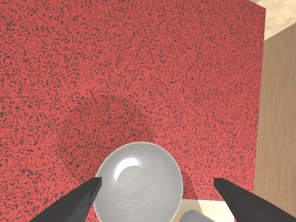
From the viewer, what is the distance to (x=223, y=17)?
0.64 m

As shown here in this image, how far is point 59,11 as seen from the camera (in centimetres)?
48.3

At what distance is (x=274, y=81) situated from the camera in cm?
165.4

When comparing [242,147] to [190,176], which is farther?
[242,147]

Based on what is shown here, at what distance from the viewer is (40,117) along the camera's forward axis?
0.43 meters

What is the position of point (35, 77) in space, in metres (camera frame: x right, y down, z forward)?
(-0.259, -0.077, 0.442)

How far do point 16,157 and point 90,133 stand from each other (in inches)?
6.16

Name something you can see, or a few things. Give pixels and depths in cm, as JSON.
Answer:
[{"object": "bowl", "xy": [139, 185], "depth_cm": 46.7}]

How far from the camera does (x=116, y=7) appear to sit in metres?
0.53

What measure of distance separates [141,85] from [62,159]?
26.0 cm

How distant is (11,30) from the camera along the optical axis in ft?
1.46

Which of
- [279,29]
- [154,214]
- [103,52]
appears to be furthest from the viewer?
[279,29]

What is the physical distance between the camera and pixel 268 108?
1.58 metres

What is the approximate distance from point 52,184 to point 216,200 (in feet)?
1.37

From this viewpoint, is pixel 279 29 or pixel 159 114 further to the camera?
pixel 279 29

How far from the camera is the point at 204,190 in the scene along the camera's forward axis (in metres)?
0.52

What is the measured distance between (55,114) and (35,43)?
175 mm

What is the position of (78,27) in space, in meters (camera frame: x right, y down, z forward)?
(-0.177, -0.213, 0.491)
